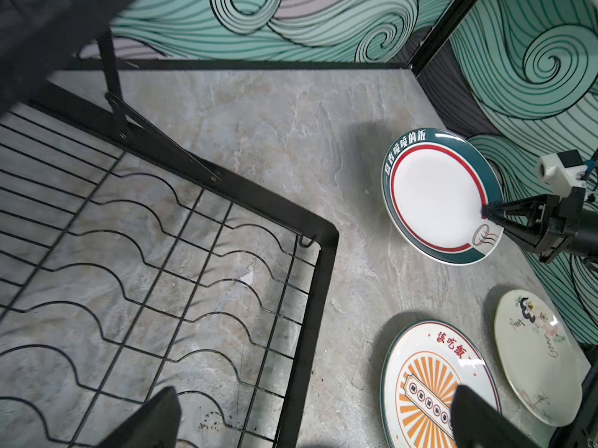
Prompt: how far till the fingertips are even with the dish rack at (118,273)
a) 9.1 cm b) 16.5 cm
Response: b

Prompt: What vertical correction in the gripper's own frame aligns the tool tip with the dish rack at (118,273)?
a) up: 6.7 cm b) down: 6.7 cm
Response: b

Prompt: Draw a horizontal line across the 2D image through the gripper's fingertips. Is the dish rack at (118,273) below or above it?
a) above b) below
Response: a

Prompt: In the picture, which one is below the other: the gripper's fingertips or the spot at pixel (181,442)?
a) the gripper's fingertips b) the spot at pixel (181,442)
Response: b

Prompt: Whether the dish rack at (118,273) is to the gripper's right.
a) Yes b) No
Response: b

